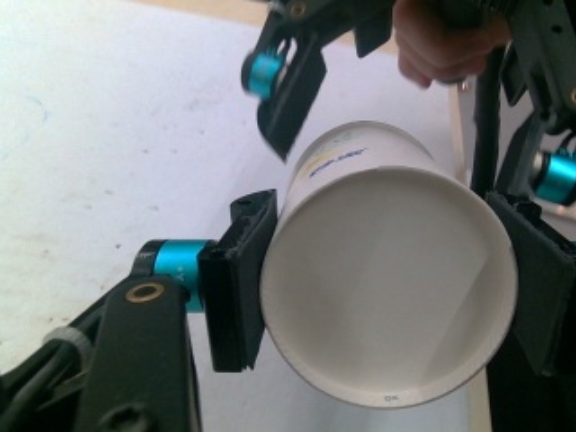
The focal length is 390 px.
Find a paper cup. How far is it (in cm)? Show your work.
Pixel: (389, 278)
Edge pixels: (276, 233), (511, 311)
Size in the image = √((511 - 276)² + (311 - 233)²) = 248 px
Physical size ≈ 5.1 cm
Depth = focal length × physical size / size in the image = 390 × 5.1 / 248 = 8.0 cm
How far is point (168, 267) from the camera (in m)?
0.079
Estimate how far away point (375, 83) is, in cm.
37.9
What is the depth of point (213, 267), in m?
0.073
